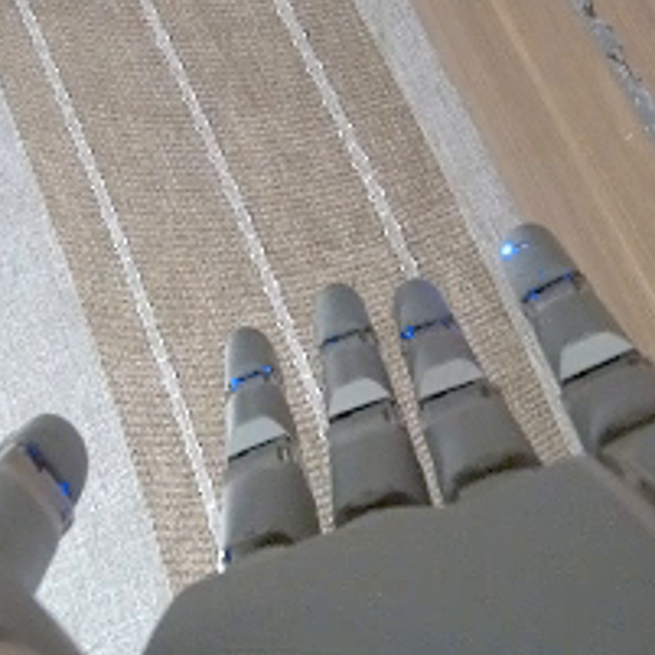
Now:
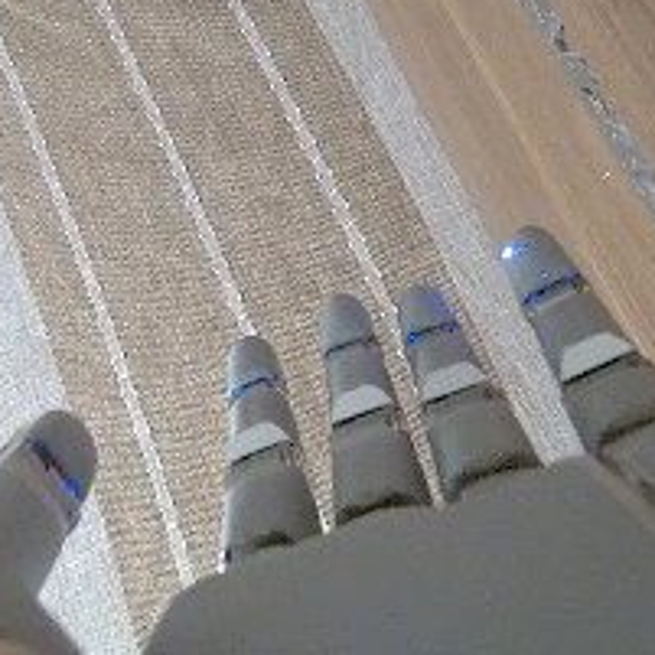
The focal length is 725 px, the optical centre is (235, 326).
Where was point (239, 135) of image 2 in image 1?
[261, 89]
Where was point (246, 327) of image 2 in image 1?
[271, 283]
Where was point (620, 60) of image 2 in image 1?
[647, 29]
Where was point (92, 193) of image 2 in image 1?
[117, 148]
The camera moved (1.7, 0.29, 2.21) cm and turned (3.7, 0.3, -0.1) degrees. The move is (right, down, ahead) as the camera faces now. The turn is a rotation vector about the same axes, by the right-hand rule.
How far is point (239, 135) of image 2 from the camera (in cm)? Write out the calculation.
Same point in image 1: (261, 89)
Lens distortion: small, but non-square pixels can throw off triangulation
Depth by eye ≈ 63.1 cm
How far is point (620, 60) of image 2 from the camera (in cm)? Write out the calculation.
Same point in image 1: (647, 29)
Lens distortion: small, but non-square pixels can throw off triangulation
Depth by eye ≈ 26.7 cm
